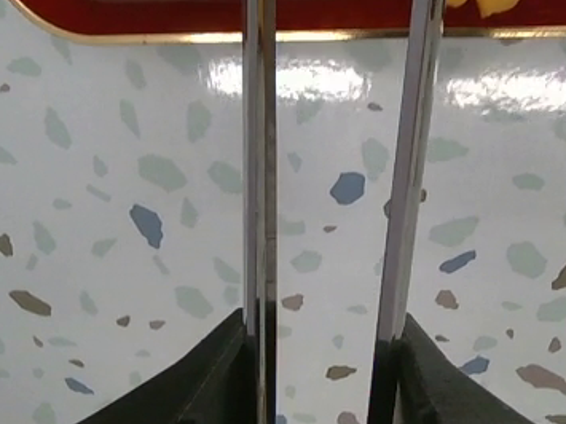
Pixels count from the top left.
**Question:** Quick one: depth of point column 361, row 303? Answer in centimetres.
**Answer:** 26.7 centimetres

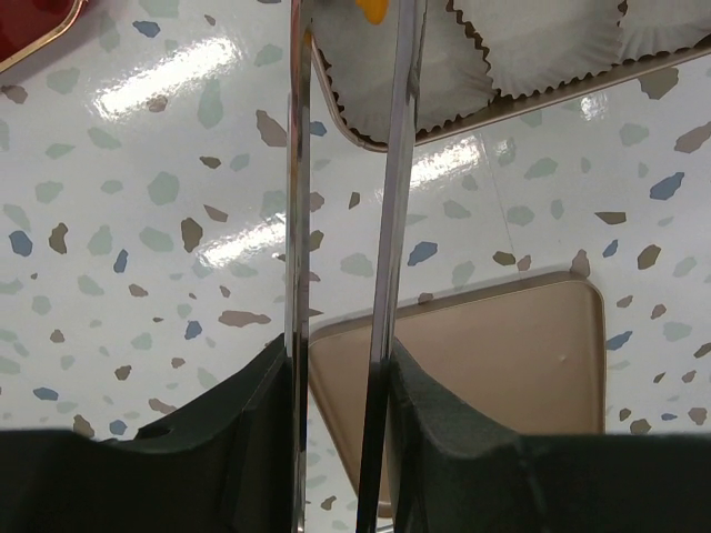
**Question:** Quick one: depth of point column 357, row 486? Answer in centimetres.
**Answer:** 33.9 centimetres

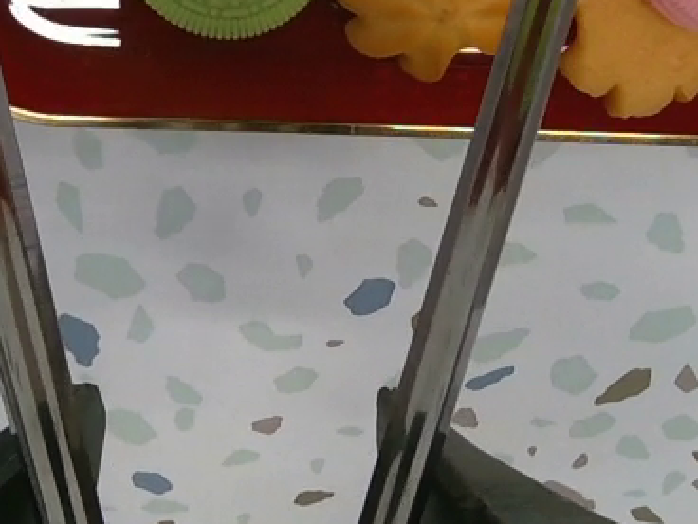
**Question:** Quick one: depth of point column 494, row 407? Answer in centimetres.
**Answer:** 25.2 centimetres

